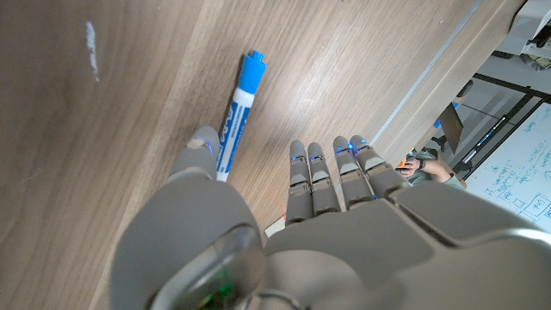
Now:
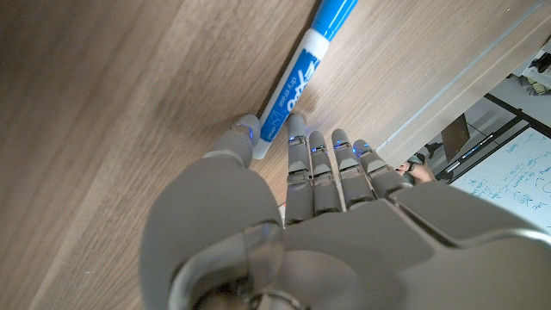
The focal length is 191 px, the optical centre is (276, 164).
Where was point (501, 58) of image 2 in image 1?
[451, 58]
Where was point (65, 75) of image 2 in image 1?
[109, 149]
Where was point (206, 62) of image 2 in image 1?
[188, 124]
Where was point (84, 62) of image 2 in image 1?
[119, 140]
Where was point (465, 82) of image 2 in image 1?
[421, 84]
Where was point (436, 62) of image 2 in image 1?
[378, 79]
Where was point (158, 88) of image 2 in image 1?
[161, 145]
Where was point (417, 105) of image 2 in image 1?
[380, 112]
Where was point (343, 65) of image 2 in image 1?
[291, 101]
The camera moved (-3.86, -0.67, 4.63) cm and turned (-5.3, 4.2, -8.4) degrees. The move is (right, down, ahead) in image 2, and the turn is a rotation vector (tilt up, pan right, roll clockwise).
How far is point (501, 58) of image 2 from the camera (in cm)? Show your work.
Same point in image 1: (451, 58)
Lens distortion: small, but non-square pixels can throw off triangulation
Depth by eye ≈ 28.1 cm
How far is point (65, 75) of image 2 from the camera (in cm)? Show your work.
Same point in image 1: (109, 149)
Lens distortion: small, but non-square pixels can throw off triangulation
Depth by eye ≈ 7.3 cm
